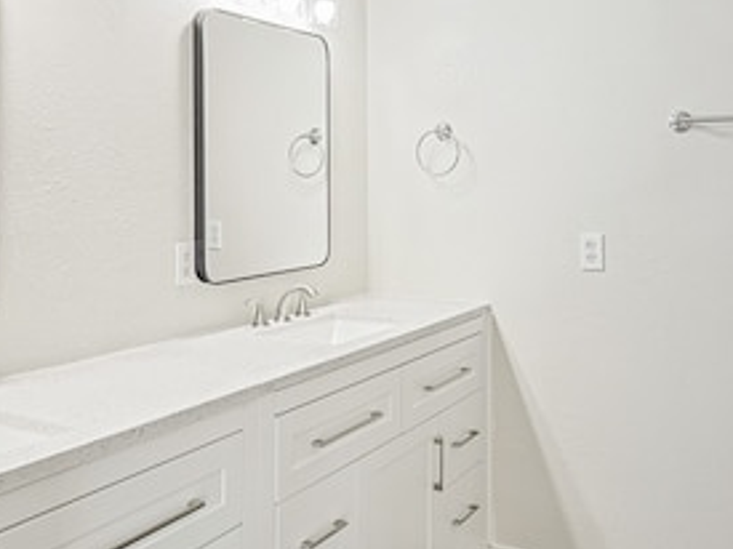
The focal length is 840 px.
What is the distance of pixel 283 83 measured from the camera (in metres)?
2.59

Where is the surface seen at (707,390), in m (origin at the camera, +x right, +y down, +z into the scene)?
(1.01, 0.33, 2.53)

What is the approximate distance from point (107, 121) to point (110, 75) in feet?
0.37

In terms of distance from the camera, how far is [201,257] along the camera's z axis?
2.31 meters

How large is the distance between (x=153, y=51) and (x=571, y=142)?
1.33 meters

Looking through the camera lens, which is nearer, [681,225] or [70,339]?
[70,339]

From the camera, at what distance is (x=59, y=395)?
5.54 feet

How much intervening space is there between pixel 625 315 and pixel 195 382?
1.44 m

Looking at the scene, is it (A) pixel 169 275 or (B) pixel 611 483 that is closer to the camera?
(A) pixel 169 275

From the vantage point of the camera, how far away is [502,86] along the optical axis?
2765 millimetres

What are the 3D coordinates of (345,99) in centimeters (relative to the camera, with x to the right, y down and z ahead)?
(-8, -63, 294)

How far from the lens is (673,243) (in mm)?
2533

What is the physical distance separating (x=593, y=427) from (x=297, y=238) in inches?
44.1

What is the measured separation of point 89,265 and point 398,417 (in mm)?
911

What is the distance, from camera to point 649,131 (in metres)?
2.53

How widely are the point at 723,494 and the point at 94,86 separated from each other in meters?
2.10

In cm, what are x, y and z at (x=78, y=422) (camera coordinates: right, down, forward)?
(-50, 25, 150)

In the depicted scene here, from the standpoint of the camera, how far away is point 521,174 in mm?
2754

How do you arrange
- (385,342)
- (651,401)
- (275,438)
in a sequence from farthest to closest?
(651,401), (385,342), (275,438)

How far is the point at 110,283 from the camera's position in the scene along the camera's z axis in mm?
2056

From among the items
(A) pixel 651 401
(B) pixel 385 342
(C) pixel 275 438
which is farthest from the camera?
(A) pixel 651 401

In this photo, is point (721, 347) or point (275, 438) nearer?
point (275, 438)

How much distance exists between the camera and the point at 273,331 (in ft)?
7.97
